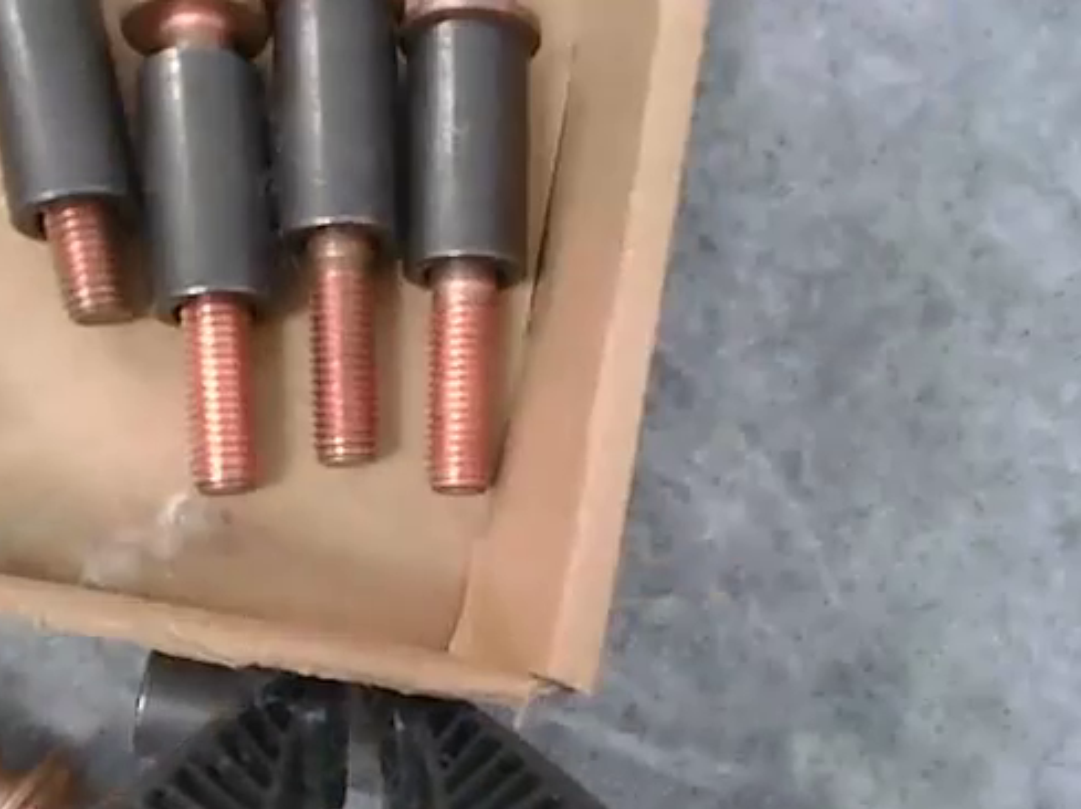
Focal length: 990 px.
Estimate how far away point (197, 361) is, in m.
0.141
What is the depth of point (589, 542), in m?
0.116
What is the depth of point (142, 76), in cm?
14.2
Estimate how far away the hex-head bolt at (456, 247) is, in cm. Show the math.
Physical size ~ 1.7 cm
Edges: (407, 247), (527, 247)
Size in the image = 527 - 407 = 120 px
Depth = focal length * physical size / size in the image = 990 * 1.7 / 120 = 14.0 cm
